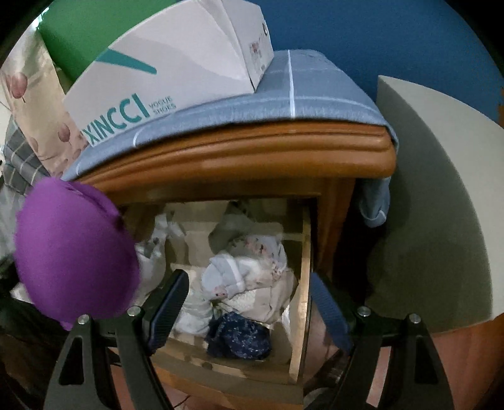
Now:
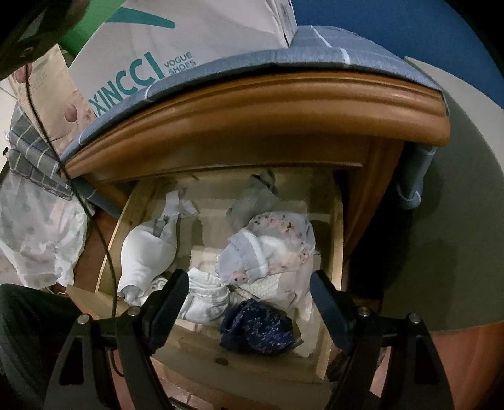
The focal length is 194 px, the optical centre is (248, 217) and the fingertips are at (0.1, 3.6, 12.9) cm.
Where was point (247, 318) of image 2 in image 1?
[227, 327]
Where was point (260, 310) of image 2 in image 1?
[238, 321]
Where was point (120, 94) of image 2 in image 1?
[111, 128]
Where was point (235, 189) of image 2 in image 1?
[217, 212]
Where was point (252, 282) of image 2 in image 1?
[232, 297]
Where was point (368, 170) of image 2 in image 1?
[327, 198]
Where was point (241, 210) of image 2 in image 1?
[221, 234]
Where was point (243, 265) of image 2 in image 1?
[223, 282]
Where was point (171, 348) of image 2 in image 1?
[163, 355]
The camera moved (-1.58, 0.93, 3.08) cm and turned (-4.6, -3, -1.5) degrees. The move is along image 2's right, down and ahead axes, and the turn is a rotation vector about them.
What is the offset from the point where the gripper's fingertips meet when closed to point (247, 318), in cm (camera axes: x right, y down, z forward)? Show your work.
In image 1: (227, 327)
Lens distortion: too large to triangulate
Depth ≈ 18.6 cm
Right of the camera ≈ -0.1 cm
Down from the camera ≈ 10.6 cm
From the fingertips = (right, down, depth) − fingertips = (-0.1, 10.6, 18.6) − (0.1, 3.6, 12.9) = (-0.2, 7.0, 5.7) cm
Between the fingers? no
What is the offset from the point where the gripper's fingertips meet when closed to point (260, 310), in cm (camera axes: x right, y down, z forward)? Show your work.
In image 1: (238, 321)
Lens distortion: too large to triangulate
Depth ≈ 19.3 cm
Right of the camera ≈ 1.3 cm
Down from the camera ≈ 10.1 cm
From the fingertips = (right, down, depth) − fingertips = (1.3, 10.1, 19.3) − (0.1, 3.6, 12.9) = (1.2, 6.5, 6.4) cm
Between the fingers? no
